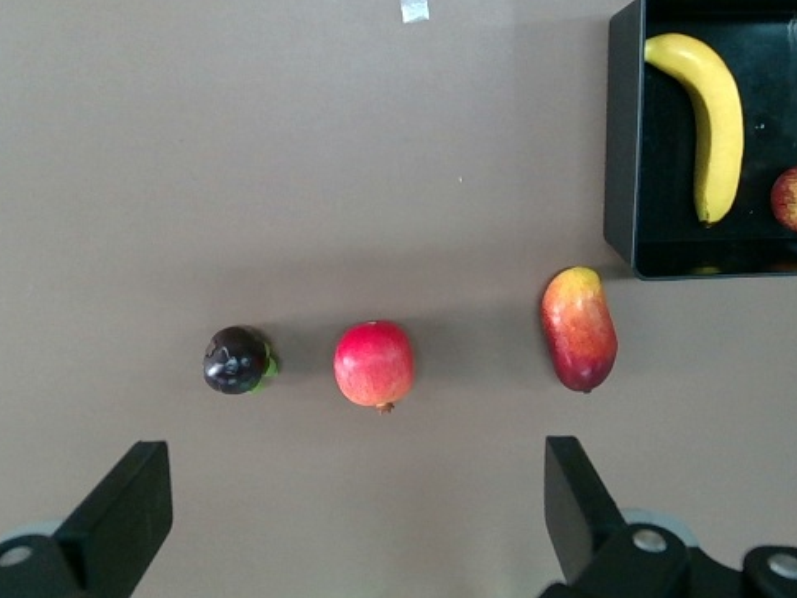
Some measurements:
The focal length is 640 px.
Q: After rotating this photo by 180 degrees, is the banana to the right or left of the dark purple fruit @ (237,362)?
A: left
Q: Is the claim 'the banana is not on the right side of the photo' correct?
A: no
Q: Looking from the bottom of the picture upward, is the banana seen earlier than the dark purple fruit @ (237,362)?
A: no
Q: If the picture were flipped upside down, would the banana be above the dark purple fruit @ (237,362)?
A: no
